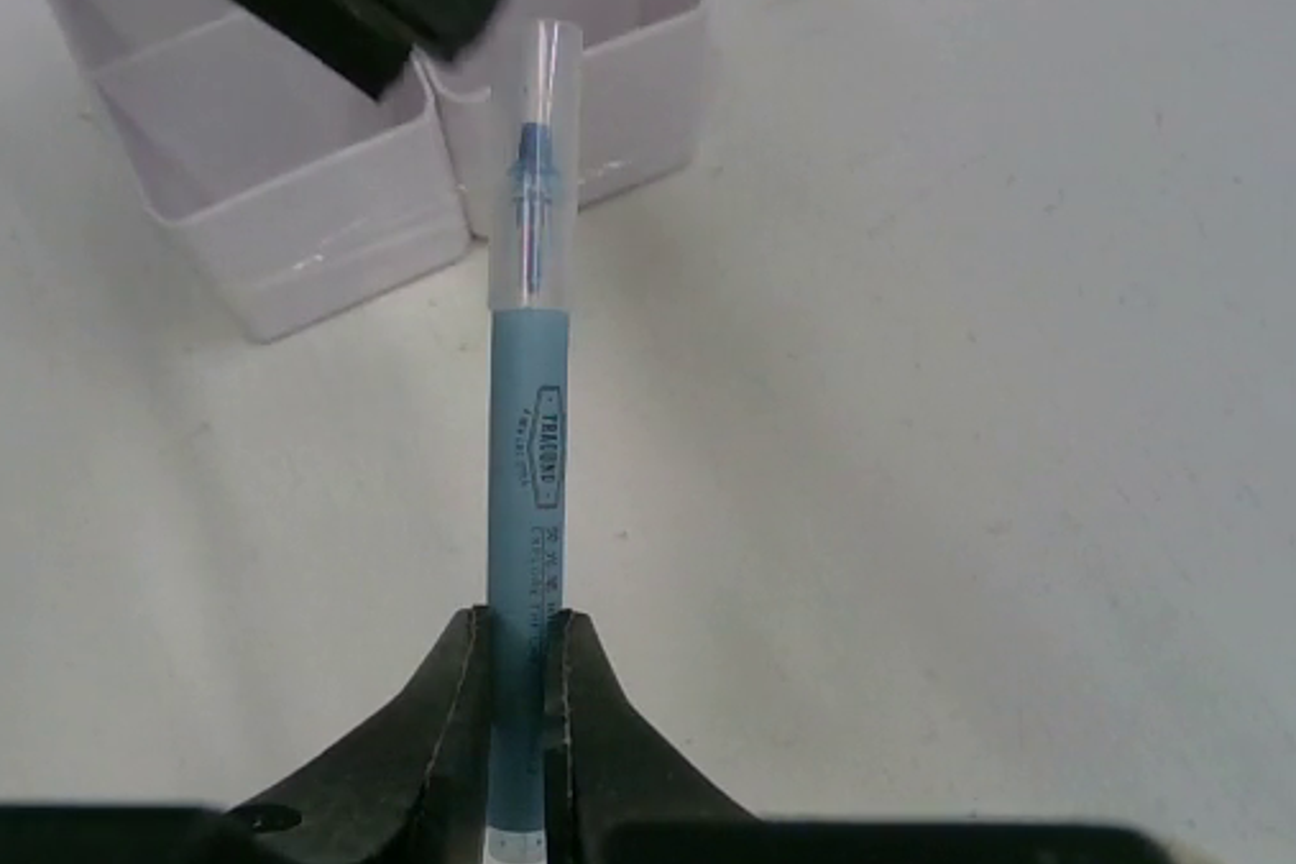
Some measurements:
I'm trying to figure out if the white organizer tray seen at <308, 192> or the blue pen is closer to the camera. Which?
the blue pen
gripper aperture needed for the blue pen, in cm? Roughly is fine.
1 cm
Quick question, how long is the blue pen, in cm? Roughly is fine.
12 cm
